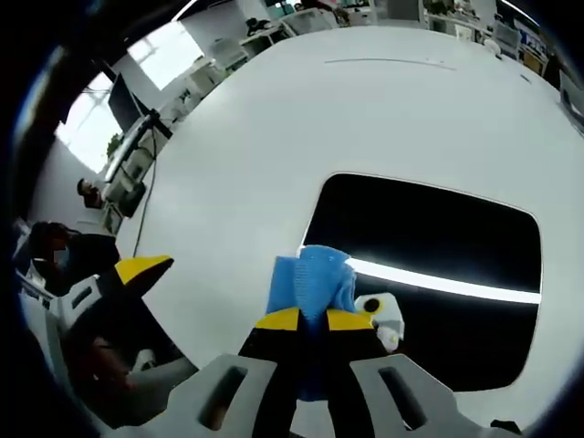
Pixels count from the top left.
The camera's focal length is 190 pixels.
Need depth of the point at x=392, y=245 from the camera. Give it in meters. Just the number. 0.132
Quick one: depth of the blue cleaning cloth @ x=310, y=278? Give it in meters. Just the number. 0.110
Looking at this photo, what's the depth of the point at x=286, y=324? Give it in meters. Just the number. 0.087
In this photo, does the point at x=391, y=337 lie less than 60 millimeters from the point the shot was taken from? no
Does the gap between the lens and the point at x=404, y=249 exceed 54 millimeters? yes
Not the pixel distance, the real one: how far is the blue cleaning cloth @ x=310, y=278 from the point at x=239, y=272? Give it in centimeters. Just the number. 9.2
